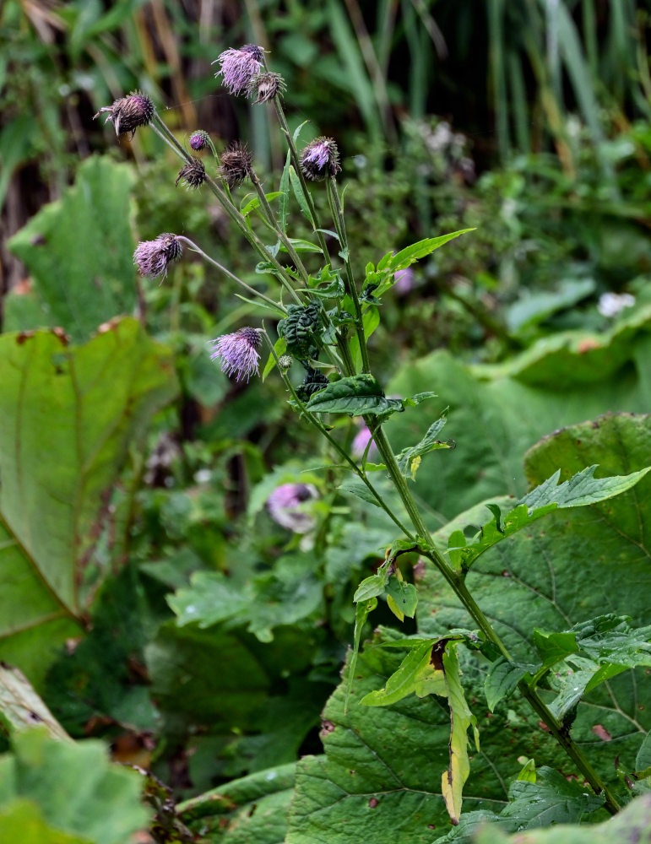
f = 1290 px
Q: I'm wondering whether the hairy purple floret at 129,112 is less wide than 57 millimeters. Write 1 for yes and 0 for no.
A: 1
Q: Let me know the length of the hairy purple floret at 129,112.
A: 38 millimeters
